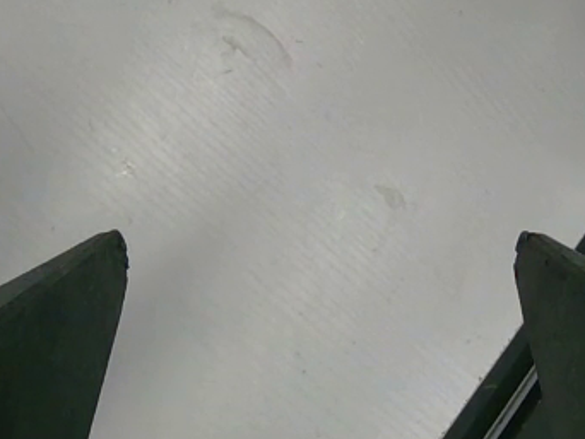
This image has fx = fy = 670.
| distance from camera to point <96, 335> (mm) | 134 |
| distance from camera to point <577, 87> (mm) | 400 |
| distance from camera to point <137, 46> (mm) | 310 |
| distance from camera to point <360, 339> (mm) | 358 |
